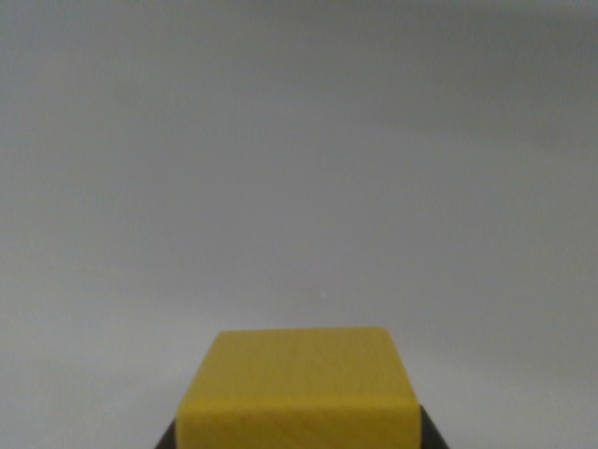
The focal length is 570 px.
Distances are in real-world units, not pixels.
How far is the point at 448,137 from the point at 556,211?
0.250ft

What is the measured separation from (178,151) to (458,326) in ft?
0.651

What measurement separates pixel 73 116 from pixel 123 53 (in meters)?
0.047

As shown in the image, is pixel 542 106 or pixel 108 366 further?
pixel 108 366

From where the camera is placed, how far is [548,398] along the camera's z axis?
352 millimetres

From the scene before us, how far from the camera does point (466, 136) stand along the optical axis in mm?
330

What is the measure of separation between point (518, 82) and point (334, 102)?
0.339 ft

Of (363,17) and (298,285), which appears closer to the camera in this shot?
(363,17)

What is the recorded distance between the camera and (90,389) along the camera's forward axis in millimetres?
363

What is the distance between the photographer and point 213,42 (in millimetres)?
327

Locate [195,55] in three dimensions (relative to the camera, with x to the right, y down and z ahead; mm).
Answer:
(-61, -100, 329)

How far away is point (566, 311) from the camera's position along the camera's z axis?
344 millimetres

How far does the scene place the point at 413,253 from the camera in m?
0.343

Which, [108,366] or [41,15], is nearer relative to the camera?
[41,15]

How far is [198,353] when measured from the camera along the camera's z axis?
1.173ft

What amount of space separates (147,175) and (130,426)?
0.524 ft

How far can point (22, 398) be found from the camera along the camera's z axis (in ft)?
1.200

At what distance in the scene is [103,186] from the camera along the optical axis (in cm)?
34.3

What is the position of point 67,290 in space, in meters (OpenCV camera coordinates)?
(-0.145, 0.037, 0.354)

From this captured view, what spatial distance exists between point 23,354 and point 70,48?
18.9 centimetres

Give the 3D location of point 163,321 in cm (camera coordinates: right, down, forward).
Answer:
(-8.7, 5.6, 35.5)
